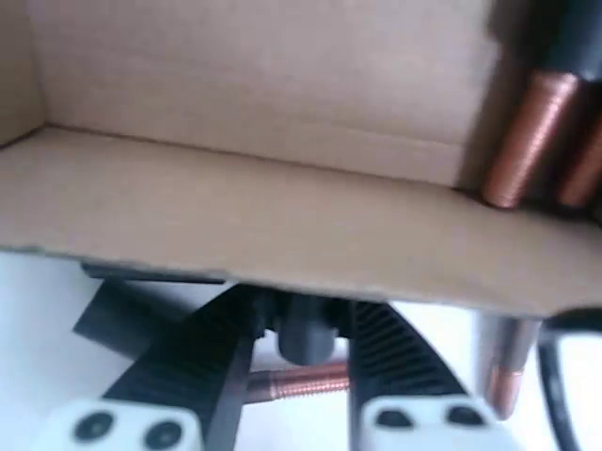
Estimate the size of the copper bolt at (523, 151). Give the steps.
Actual span ~ 3.1 cm
Edges: (499, 206), (558, 72)
Span in the image = sqrt((558 - 499)**2 + (206 - 72)**2) = 146 px
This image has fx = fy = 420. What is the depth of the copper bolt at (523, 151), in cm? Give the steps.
Distance = focal length * actual span / span in the image = 420 * 3.1 / 146 = 8.9 cm
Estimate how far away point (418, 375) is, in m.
0.088
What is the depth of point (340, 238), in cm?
7.8
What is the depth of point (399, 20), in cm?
8.9
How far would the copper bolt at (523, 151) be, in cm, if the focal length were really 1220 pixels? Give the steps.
Distance = focal length * actual span / span in the image = 1220 * 3.1 / 146 = 25.9 cm
